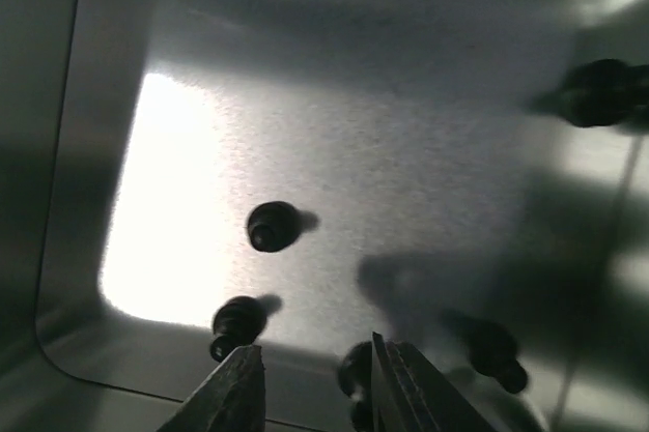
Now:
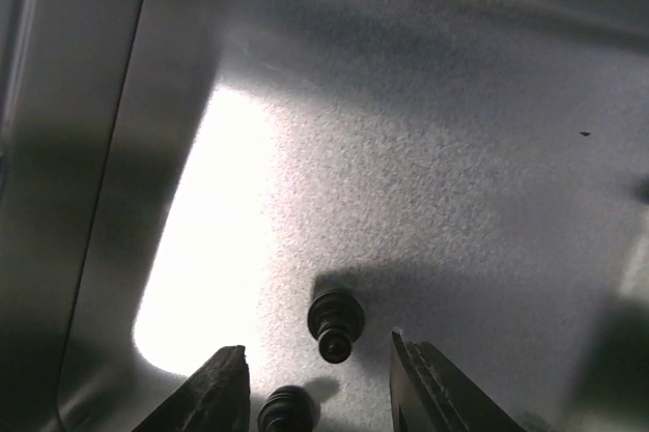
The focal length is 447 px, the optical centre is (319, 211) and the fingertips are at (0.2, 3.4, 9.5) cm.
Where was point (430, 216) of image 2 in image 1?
[354, 161]
